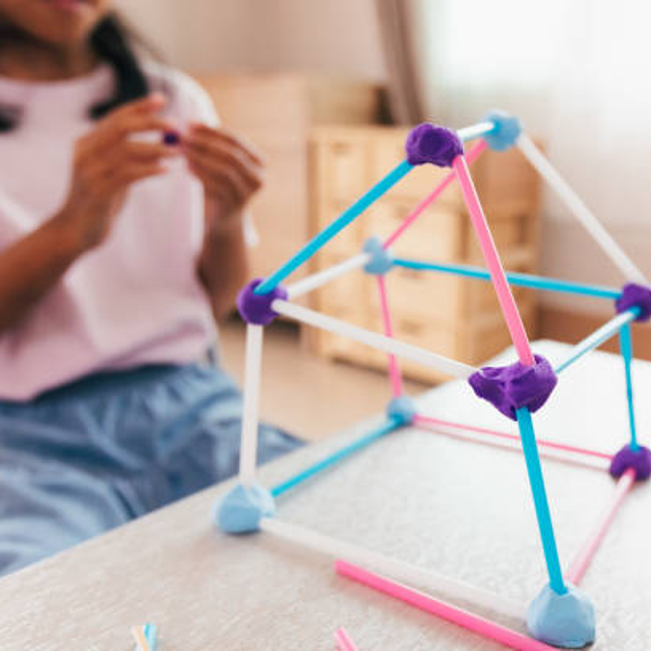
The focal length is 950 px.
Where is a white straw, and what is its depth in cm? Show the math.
Position in the image: (394, 568)
Edge pixels: (260, 524), (525, 613)
Size in pixels = √((525 - 260)² + (613 - 524)²) = 280 px
Real size ≈ 10.7 cm
Depth = focal length × real size / size in pixels = 950 × 10.7 / 280 = 36.3 cm
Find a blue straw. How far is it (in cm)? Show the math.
Position in the image: (512, 278)
Edge pixels: (394, 260), (619, 294)
Size in pixels = √((619 - 394)² + (294 - 260)²) = 228 px
Real size ≈ 10.9 cm
Depth = focal length × real size / size in pixels = 950 × 10.9 / 228 = 45.4 cm
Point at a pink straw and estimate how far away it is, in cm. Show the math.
Position in the image: (493, 262)
Edge pixels: (457, 157), (528, 366)
Size in pixels = √((528 - 457)² + (366 - 157)²) = 221 px
Real size ≈ 7.8 cm
Depth = focal length × real size / size in pixels = 950 × 7.8 / 221 = 33.5 cm
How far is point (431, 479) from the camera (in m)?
0.449
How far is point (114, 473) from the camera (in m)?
0.538
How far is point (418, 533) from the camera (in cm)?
40.0
